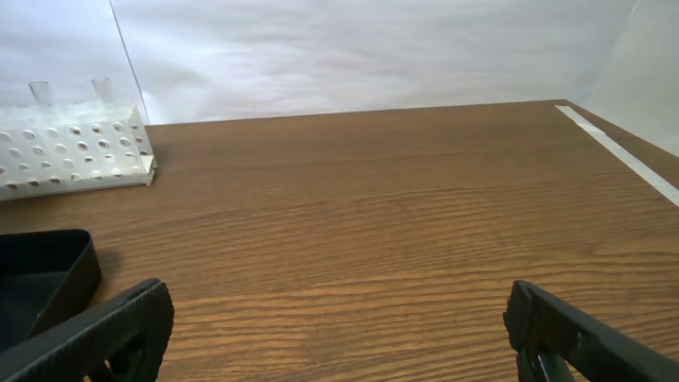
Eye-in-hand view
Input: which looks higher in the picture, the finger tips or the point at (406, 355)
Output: the finger tips
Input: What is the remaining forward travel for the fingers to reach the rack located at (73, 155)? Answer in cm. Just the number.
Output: 26.4
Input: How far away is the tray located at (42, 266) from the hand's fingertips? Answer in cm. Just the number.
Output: 33.5
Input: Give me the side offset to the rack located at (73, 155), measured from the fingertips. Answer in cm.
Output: 32.2 to the left
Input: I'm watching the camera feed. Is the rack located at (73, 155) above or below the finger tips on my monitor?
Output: above
